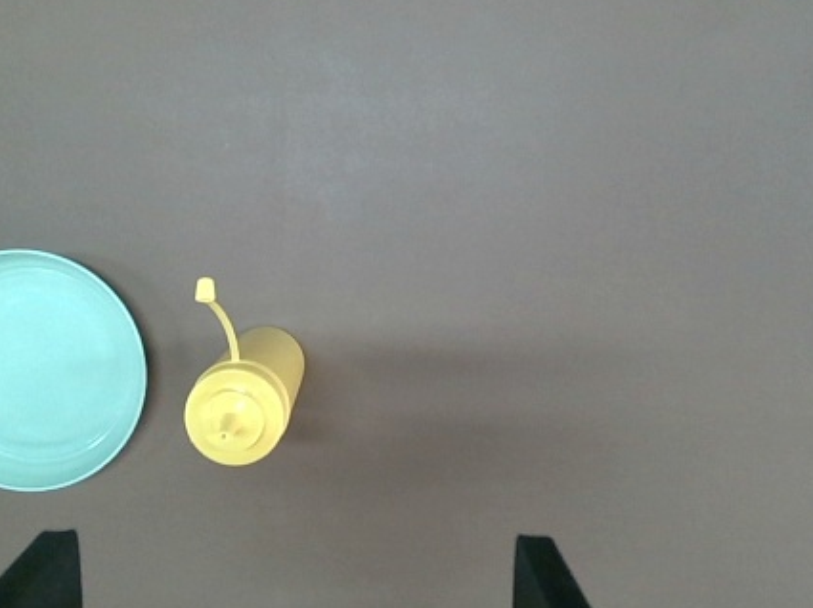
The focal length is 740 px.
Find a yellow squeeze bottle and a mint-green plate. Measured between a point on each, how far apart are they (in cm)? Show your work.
Yellow squeeze bottle: pixel (240, 404), depth ≈ 43.7 cm
Mint-green plate: pixel (23, 356), depth ≈ 60.7 cm
Offset in the image plane ≈ 20.5 cm
Depth offset = 60.7 - 43.7 = 17.0 cm
Straight-line distance = sqrt(offset in the image plane^2 + depth offset^2) = sqrt(20.5^2 + 17.0^2) = 26.6 cm
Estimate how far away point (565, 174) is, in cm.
59.6
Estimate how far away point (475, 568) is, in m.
0.629
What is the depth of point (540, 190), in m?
0.598
